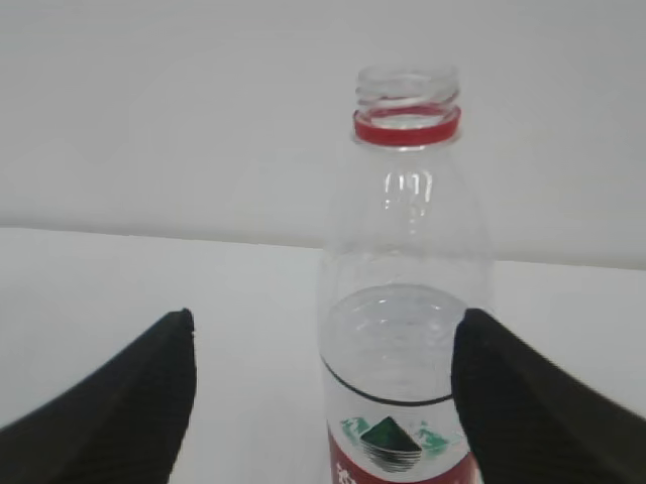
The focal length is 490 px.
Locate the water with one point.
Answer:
(404, 348)

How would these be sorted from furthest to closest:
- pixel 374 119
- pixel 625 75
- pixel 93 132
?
pixel 93 132
pixel 625 75
pixel 374 119

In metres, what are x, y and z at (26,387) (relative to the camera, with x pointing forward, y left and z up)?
(0.344, 0.205, -0.113)

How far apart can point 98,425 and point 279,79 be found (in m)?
0.376

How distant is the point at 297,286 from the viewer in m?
0.421

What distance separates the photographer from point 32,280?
46.0 centimetres

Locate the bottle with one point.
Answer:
(404,304)

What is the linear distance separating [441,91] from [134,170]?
0.307 meters

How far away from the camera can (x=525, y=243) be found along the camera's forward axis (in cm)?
43.7

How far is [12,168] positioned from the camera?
0.535 meters

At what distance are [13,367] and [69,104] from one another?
0.813 ft

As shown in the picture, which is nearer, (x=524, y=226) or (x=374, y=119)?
(x=374, y=119)

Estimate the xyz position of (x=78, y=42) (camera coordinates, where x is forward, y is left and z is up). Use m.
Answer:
(0.443, 0.219, 0.161)

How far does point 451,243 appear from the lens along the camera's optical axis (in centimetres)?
45.3

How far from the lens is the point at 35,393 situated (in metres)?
0.338

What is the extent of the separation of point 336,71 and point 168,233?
256mm

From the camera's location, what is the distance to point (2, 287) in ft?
1.488

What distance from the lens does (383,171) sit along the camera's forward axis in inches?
17.17
